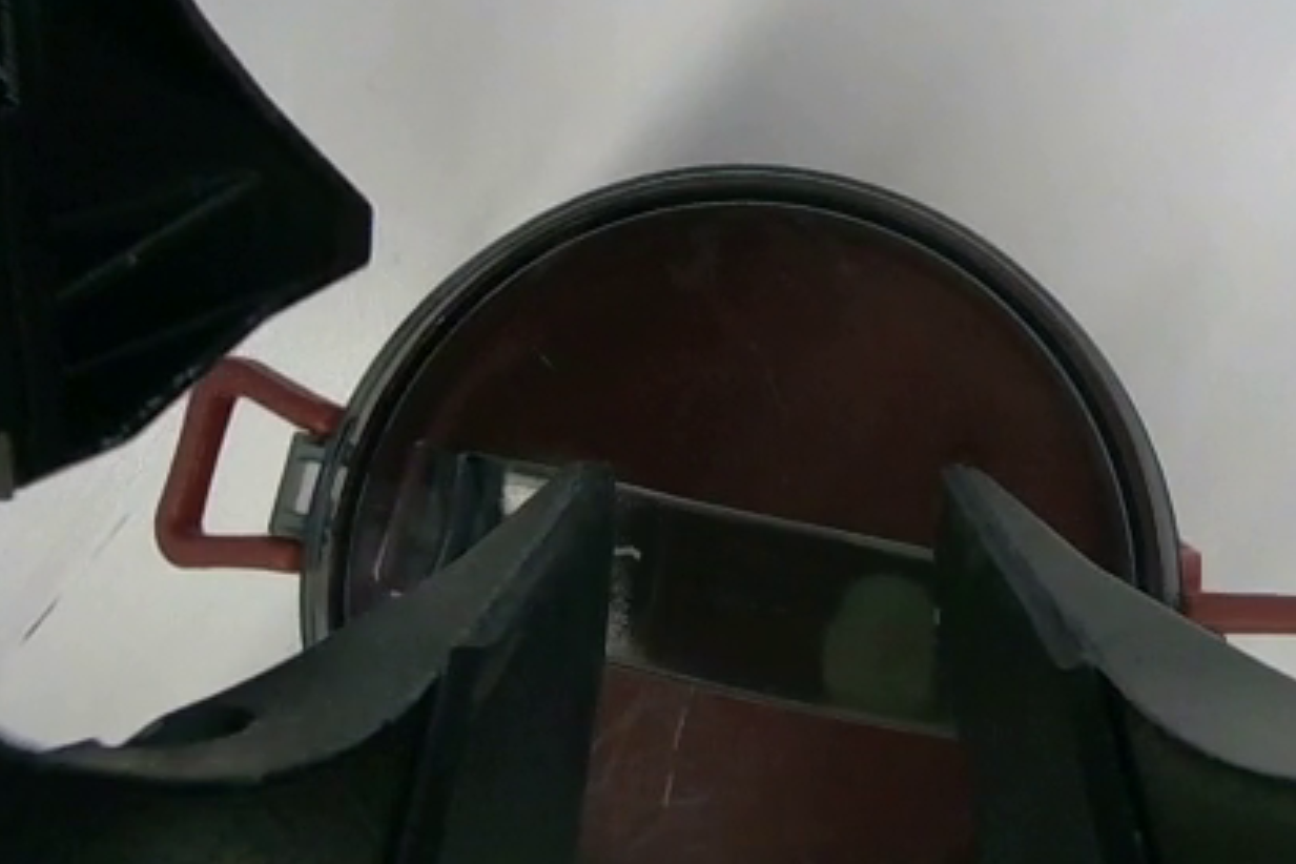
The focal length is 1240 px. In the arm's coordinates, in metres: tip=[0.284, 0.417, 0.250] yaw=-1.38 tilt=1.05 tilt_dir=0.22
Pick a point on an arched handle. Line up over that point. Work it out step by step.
Arched handle: at (193, 493)
Spot straight below the gripper: (780, 505)
Gap right in the image ≈ -0.110 m
Gap up in the image ≈ 0.004 m
Image right, in the arm's axes = (cos(yaw), sin(yaw)) = (cos(-1.38), sin(-1.38)) = (0.190, -0.982)
Image up, in the arm's axes = (-sin(yaw), cos(yaw)) = (0.982, 0.190)
Move = gap right × image right + gap up × image up = -0.110 × (0.190, -0.982) + 0.004 × (0.982, 0.190) = (-0.017, 0.109) m
New position = tip + move = (0.284, 0.417) + (-0.017, 0.109) = (0.267, 0.526) m
Length of the move = √((-0.017)² + 0.109²) = 0.110 m
Lined up already (within 0.02 m)? 0.110 ≥ 0.02, so no
